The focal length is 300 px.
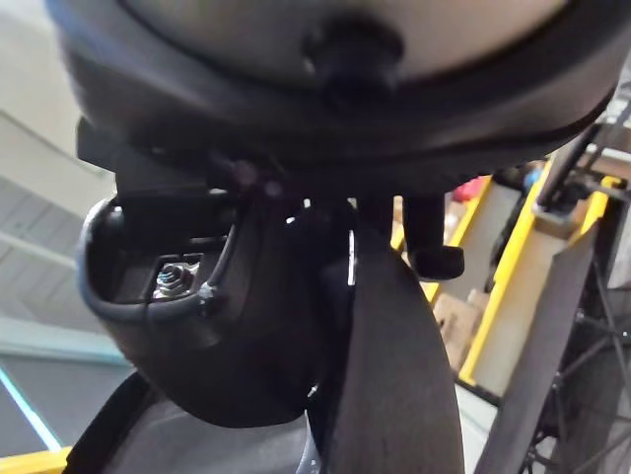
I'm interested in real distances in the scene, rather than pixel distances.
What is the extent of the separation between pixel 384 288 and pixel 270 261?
3.2 cm

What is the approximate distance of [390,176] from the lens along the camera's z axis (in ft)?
0.218

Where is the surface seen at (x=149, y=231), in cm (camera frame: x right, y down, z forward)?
(-3.6, -0.2, 6.2)

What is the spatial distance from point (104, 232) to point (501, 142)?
8.4cm

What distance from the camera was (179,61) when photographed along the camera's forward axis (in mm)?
50

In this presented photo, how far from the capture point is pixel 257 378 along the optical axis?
2.73 inches

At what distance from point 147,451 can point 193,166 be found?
0.641ft

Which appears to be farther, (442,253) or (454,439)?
(442,253)

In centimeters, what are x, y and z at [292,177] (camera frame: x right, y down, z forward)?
(-0.6, -1.4, 6.4)

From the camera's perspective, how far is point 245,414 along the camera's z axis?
7.4cm

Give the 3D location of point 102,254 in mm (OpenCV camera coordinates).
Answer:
(-45, 3, 61)

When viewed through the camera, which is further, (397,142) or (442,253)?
(442,253)

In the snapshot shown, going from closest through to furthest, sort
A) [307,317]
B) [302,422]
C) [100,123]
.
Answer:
[100,123] < [307,317] < [302,422]

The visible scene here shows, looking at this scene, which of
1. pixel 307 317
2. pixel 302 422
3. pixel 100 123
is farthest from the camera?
pixel 302 422

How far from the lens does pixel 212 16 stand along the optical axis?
0.156ft

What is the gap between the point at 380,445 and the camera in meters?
0.062

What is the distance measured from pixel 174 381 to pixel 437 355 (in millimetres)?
66

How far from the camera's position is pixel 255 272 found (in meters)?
0.063

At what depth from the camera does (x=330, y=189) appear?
0.067m

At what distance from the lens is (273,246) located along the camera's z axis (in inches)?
2.64

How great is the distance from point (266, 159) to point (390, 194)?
0.029 metres

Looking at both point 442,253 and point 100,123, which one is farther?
point 442,253
